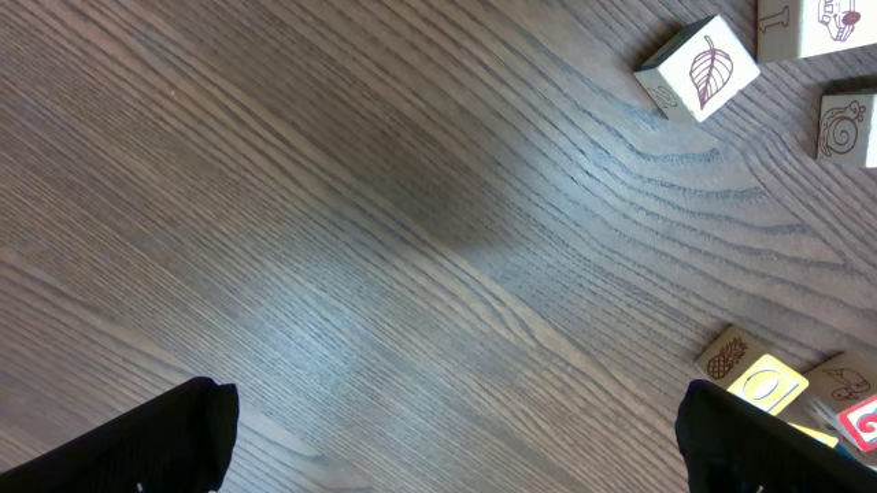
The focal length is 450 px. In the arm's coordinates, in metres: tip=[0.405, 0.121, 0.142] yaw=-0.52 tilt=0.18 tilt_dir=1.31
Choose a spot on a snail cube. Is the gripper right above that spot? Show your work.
Snail cube: pixel (844, 148)
Where the gripper would land: (451, 236)
Offset right in the picture ≈ 0.173 m
Offset up in the picture ≈ 0.050 m
Picture right, in the arm's axes = (cos(yaw), sin(yaw)) = (cos(-0.52), sin(-0.52)) = (0.868, -0.497)
Picture up, in the arm's axes = (-sin(yaw), cos(yaw)) = (0.497, 0.868)
Move = offset right · picture right + offset up · picture up = 0.173 · (0.868, -0.497) + 0.050 · (0.497, 0.868) = (0.175, -0.043) m
Goal = tip + move = (0.405, 0.121) + (0.175, -0.043) = (0.580, 0.078) m
Distance to move = √(0.175² + (-0.043)²) = 0.180 m
Lined up (within 0.02 m)? 0.180 ≥ 0.02, so no
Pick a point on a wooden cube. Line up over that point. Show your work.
Wooden cube: pixel (692, 76)
Where the gripper would land: (451, 236)
Offset right in the picture ≈ 0.096 m
Offset up in the picture ≈ 0.078 m
Picture right, in the arm's axes = (cos(yaw), sin(yaw)) = (cos(-0.52), sin(-0.52)) = (0.868, -0.497)
Picture up, in the arm's axes = (-sin(yaw), cos(yaw)) = (0.497, 0.868)
Move = offset right · picture right + offset up · picture up = 0.096 · (0.868, -0.497) + 0.078 · (0.497, 0.868) = (0.122, 0.020) m
Goal = tip + move = (0.405, 0.121) + (0.122, 0.020) = (0.527, 0.141) m
Distance to move = √(0.122² + 0.020²) = 0.124 m
Lined up before the move (within 0.02 m)? 0.124 ≥ 0.02, so no
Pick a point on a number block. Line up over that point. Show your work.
Number block: pixel (735, 362)
Where the gripper would land: (451, 236)
Offset right in the picture ≈ 0.146 m
Offset up in the picture ≈ -0.057 m
Picture right, in the arm's axes = (cos(yaw), sin(yaw)) = (cos(-0.52), sin(-0.52)) = (0.868, -0.497)
Picture up, in the arm's axes = (-sin(yaw), cos(yaw)) = (0.497, 0.868)
Move = offset right · picture right + offset up · picture up = 0.146 · (0.868, -0.497) + (-0.057) · (0.497, 0.868) = (0.098, -0.122) m
Goal = tip + move = (0.405, 0.121) + (0.098, -0.122) = (0.503, -0.001) m
Distance to move = √(0.098² + (-0.122)²) = 0.156 m
Lined up before the move (within 0.02 m)? 0.156 ≥ 0.02, so no
